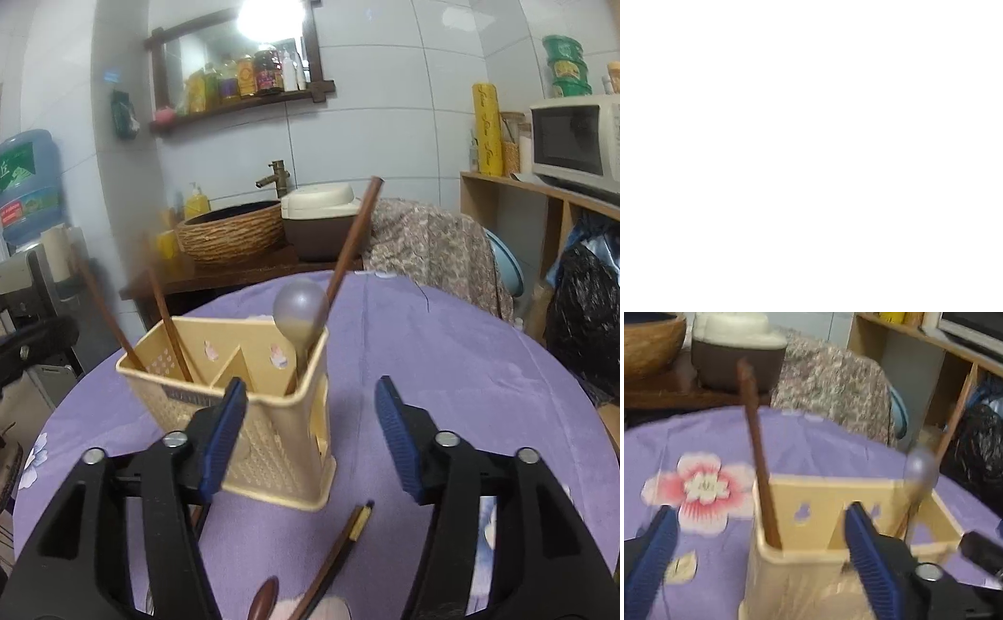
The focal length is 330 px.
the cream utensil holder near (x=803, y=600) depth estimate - 20 cm.
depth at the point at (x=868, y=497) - 25 cm.
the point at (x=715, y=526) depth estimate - 37 cm.
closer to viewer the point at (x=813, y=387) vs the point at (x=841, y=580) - The point at (x=841, y=580).
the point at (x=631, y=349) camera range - 61 cm.
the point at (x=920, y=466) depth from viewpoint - 24 cm.
